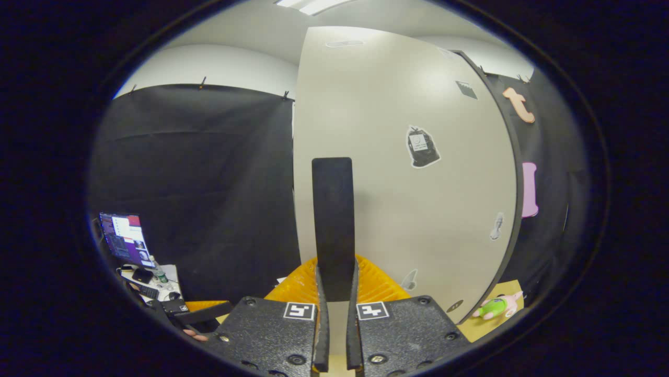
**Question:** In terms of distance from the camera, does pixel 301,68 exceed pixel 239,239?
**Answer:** no

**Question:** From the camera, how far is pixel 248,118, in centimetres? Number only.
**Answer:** 55.2

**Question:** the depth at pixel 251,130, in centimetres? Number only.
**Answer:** 56.8

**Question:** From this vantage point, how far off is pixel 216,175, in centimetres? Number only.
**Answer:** 45.5

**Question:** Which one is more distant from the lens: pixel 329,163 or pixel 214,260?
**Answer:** pixel 214,260

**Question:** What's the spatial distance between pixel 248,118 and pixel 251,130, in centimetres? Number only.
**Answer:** 6.2

